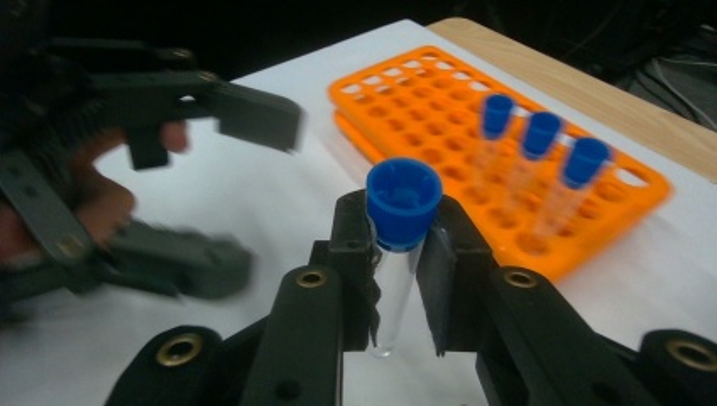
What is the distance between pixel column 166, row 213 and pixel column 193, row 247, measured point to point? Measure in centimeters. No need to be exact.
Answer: 23 cm.
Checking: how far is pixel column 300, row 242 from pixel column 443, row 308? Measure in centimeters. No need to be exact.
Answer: 21 cm.
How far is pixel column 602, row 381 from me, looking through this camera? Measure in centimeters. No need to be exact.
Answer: 5 cm.
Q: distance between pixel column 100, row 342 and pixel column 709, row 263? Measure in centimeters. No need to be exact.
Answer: 40 cm.
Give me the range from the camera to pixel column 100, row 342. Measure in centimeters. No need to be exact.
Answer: 24 cm.
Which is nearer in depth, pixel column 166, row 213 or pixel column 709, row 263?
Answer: Pixel column 709, row 263.
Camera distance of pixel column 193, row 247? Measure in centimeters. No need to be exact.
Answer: 11 cm.
